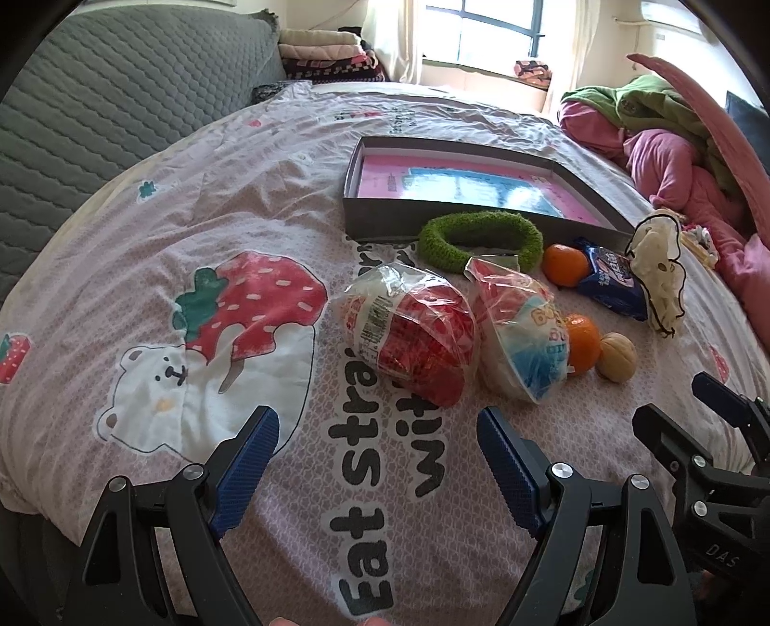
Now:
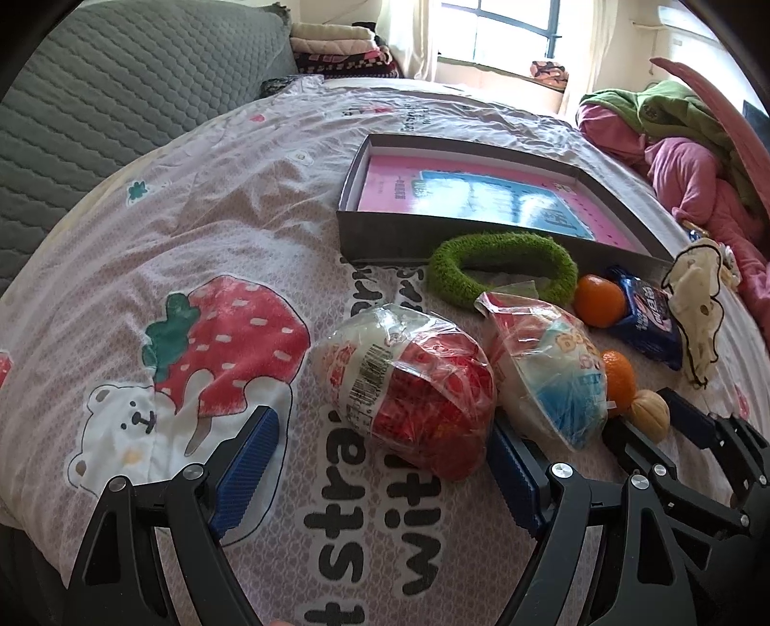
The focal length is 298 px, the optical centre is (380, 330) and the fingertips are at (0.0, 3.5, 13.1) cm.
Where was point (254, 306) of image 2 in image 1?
[278, 272]
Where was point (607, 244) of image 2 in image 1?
[573, 220]
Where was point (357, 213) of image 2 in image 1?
[357, 199]
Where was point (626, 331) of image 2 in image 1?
[590, 288]
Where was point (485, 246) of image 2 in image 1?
[464, 222]
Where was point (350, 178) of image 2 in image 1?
[350, 174]
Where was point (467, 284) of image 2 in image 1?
[450, 250]
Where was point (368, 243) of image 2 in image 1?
[368, 226]
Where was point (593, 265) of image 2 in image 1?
[560, 237]
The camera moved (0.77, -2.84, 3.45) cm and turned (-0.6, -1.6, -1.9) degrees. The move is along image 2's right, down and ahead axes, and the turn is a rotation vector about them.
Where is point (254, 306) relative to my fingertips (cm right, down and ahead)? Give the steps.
Same point in image 1: (278, 272)
Lens distortion: small
Without the rotation = (278, 272) rotated by (0.6, 1.6, 1.9) degrees = (289, 266)
Parallax in y = 266 - 306 = -40 px
Pixels from centre = 266 - 330 = -64 px
Depth = (focal length * move down - pixels from centre * move ahead) / parallax = (298 * (-2.84) - (-64) * 3.45) / (-40) = (-846.32 - (-220.8)) / (-40) = -625.52 / (-40) = 15.6 cm
Right of the camera ~ -7.1 cm
Down from the camera ~ -1.3 cm
Offset = (right, down, depth) - fingertips = (-7.1, -1.3, 15.6) - (0.0, 3.5, 13.1) = (-7.1, -4.8, 2.5) cm
Would the fingertips close on that exact spot? no
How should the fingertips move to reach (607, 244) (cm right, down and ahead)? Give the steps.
Same point in image 1: (573, 220)
Lens distortion: too large to triangulate
Depth ~ 16.3 cm
Right of the camera ~ 16.4 cm
Down from the camera ~ -6.2 cm
Offset = (right, down, depth) - fingertips = (16.4, -6.2, 16.3) - (0.0, 3.5, 13.1) = (16.4, -9.7, 3.2) cm
Would the fingertips close on that exact spot? no
